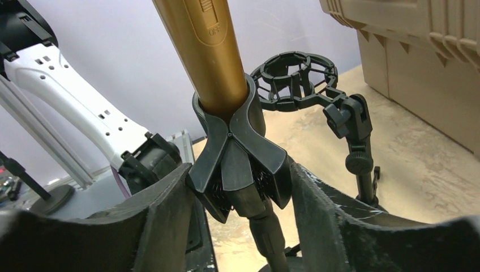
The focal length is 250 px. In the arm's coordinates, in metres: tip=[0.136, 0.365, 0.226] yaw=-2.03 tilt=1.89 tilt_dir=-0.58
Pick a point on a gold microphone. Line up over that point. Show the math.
Gold microphone: at (197, 19)
Where the gripper would land: (241, 183)
Error right in the picture: about 0.012 m, ignoring height (the point only appears left of the landing spot because of the viewpoint)
Error up in the picture: about 0.006 m
Picture right, in the arm's axes = (cos(yaw), sin(yaw)) = (cos(-2.03), sin(-2.03)) = (-0.443, -0.896)
Picture up, in the arm's axes = (-sin(yaw), cos(yaw)) = (0.896, -0.443)
Move = error right * picture right + error up * picture up = 0.012 * (-0.443, -0.896) + 0.006 * (0.896, -0.443) = (0.000, -0.013) m
Goal = tip + move = (0.136, 0.365) + (0.000, -0.013) = (0.136, 0.352) m
Distance to move = sqrt(0.000^2 + (-0.013)^2) = 0.013 m
Lined up before moving (within 0.02 m)? 0.013 < 0.02, so yes
